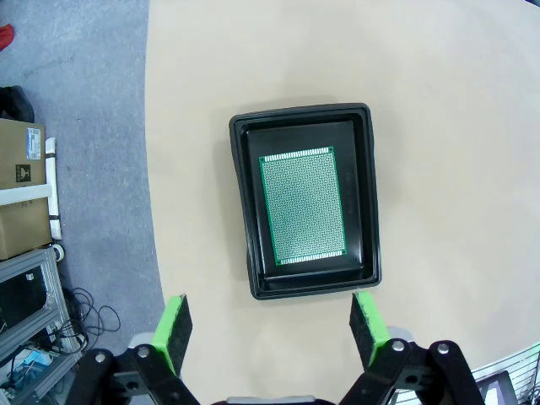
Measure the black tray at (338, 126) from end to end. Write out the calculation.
True size: about 19.1 cm
Endpoints: (298, 107), (320, 293)
Apparent size = sqrt((320 - 298)^2 + (293 - 107)^2) = 187 px
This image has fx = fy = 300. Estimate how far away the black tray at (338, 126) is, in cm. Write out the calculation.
Depth = focal length * true size / apparent size = 300 * 19.1 / 187 = 30.6 cm
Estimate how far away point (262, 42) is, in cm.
30.3
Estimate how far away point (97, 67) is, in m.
1.117
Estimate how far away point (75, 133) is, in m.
1.156
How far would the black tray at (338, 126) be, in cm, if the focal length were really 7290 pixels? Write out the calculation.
Depth = focal length * true size / apparent size = 7290 * 19.1 / 187 = 744.6 cm
